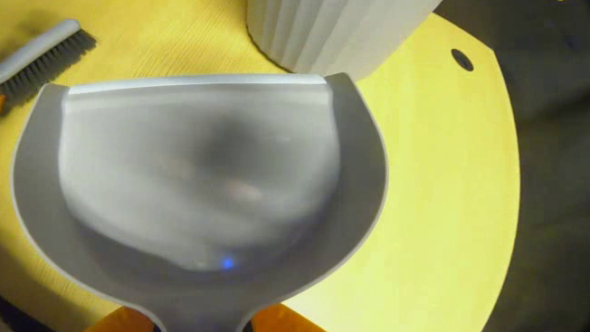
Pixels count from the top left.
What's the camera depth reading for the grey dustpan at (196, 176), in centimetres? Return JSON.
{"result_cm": 16.4}
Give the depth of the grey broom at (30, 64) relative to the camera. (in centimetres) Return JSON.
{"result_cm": 20.0}
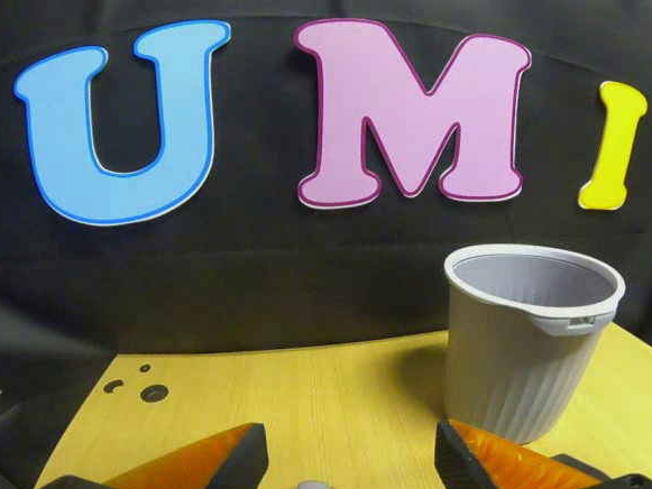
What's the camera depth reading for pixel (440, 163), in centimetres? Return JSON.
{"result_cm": 46.4}
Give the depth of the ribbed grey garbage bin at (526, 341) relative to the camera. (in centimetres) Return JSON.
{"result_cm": 29.4}
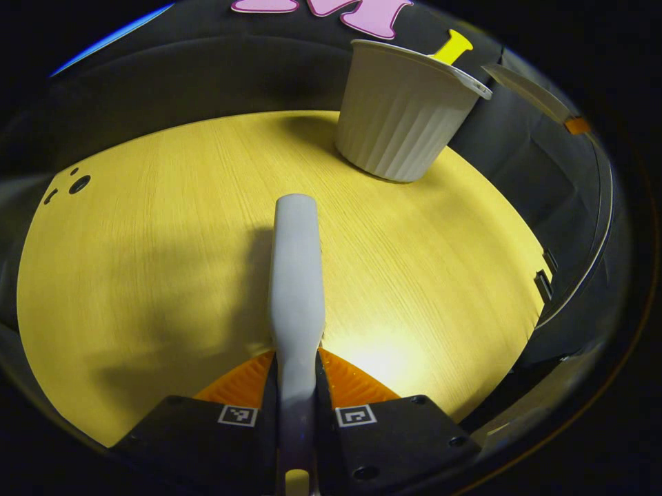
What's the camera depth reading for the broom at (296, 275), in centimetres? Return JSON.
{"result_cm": 12.9}
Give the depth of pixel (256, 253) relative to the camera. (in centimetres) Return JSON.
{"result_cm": 20.9}
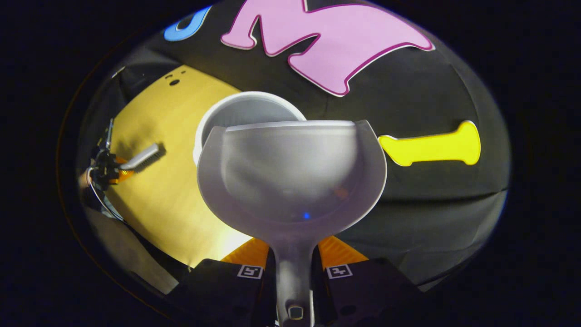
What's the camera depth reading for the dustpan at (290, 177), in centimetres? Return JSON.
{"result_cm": 17.5}
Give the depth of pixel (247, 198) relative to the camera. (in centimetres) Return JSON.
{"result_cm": 16.4}
